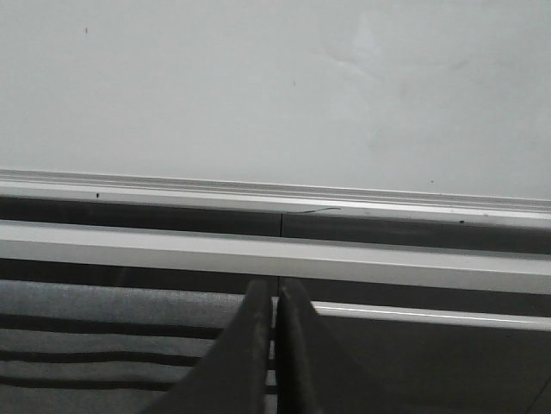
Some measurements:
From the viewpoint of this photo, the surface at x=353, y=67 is 21.4 centimeters away.
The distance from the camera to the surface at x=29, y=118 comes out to 24.2 centimeters.
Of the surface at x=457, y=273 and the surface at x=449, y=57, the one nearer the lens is the surface at x=449, y=57.
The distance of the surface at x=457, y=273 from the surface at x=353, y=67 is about 16.0 centimeters.
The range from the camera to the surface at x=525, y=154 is 23.6 centimeters.
